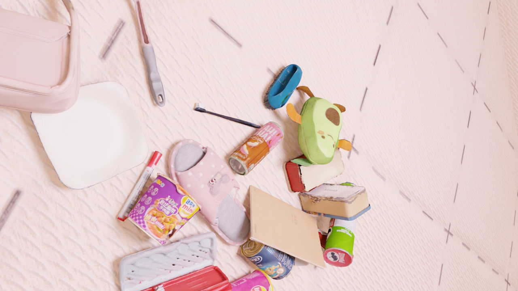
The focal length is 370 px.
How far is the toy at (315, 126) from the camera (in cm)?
93.8
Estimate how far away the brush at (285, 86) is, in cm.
92.2
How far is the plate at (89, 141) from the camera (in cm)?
64.6
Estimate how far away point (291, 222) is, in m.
0.859
